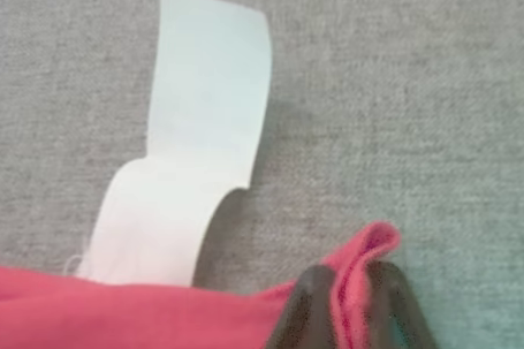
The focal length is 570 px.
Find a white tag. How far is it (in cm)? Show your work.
Pixel: (171, 186)
Edges: (146, 137), (253, 169)
Size in pixels = √((253 - 146)² + (169 - 137)²) = 112 px
True size ≈ 2.3 cm
Depth = focal length × true size / size in pixels = 570 × 2.3 / 112 = 11.7 cm
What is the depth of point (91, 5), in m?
0.149
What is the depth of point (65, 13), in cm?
15.0
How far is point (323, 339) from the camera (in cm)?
8.4
